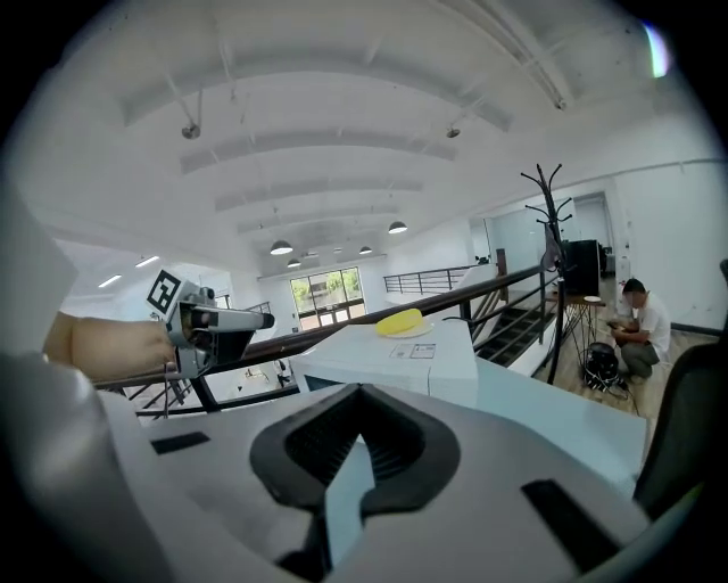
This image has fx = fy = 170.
Q: I want the depth gap: how far behind the yellow corn cob near <400, 321> is the spot at pixel <440, 182>? Reply in plain English.
A: How much farther the spot at pixel <440, 182> is than the yellow corn cob near <400, 321> from the camera: 11.4 feet.
Q: What's the distance from my viewpoint to the small white plate near <429, 329>? Reply in plain English.
A: The small white plate near <429, 329> appears at a camera distance of 1.4 feet.
Q: camera to the spot at pixel <377, 238> distance pls
Reply in plain English.
A: From the viewpoint of this photo, the spot at pixel <377, 238> is 22.4 feet away.
Q: When you look at this photo, can you tell me which of the two, the spot at pixel <236, 294> or the spot at pixel <504, 318>, is positioned farther away from the camera that took it? Reply in plain English.
A: Seen from the camera, of the spot at pixel <236, 294> and the spot at pixel <504, 318> the further one is the spot at pixel <236, 294>.
Q: Is the distance from the camera to the spot at pixel <317, 308> greater than the distance to the spot at pixel <457, 384>? Write 1 for yes and 0 for no.
A: 1
Q: Depth of the spot at pixel <321, 215> from the viewer? Reply in plain English.
A: Measured from the camera, the spot at pixel <321, 215> is 15.9 feet away.
Q: Estimate the distance that separates the small white plate near <429, 329> and the yellow corn cob near <400, 321>. Reply in plain English.
A: The real-world distance between the small white plate near <429, 329> and the yellow corn cob near <400, 321> is approximately 0.3 feet.
